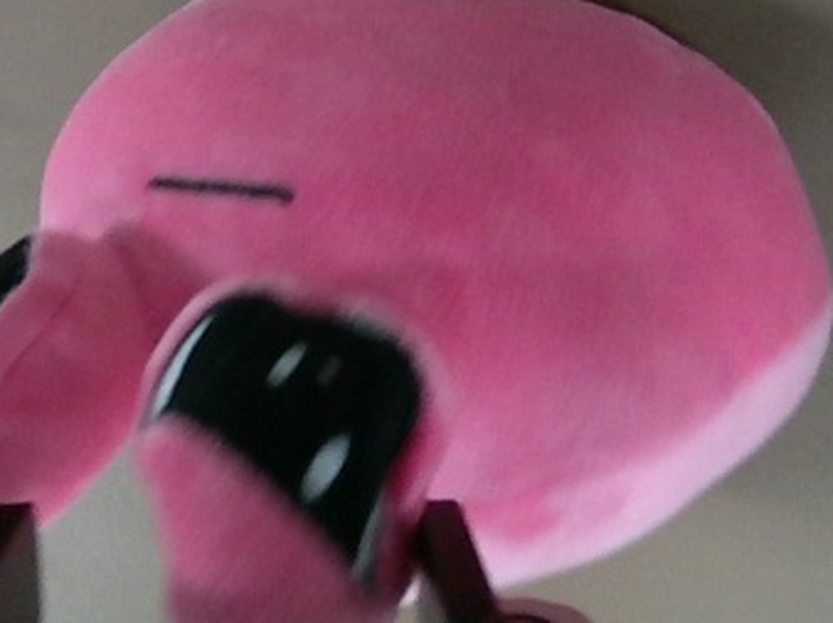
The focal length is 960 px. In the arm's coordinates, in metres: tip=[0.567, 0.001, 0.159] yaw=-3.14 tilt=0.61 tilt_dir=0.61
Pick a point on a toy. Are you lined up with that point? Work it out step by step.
Toy: pixel (393, 240)
Going straight down, the gripper lands at: (508, 189)
Gap right in the image ~ 0.016 m (as if seen from straight overhead; perspective puts the point's pixel left of the landing spot)
Gap up in the image ~ 0.049 m (as if seen from straight overhead; perspective puts the point's pixel below the landing spot)
Image right, in the arm's axes = (cos(yaw), sin(yaw)) = (cos(-3.14), sin(-3.14)) = (-1.000, -0.002)
Image up, in the arm's axes = (-sin(yaw), cos(yaw)) = (0.002, -1.000)
Move = gap right * image right + gap up * image up = 0.016 * (-1.000, -0.002) + 0.049 * (0.002, -1.000) = (-0.016, -0.049) m
Target = tip + move = (0.567, 0.001) + (-0.016, -0.049) = (0.551, -0.048) m
Distance to move = sqrt((-0.016)**2 + (-0.049)**2) = 0.052 m
Lined up (within 0.02 m)? 0.052 >= 0.02, so no
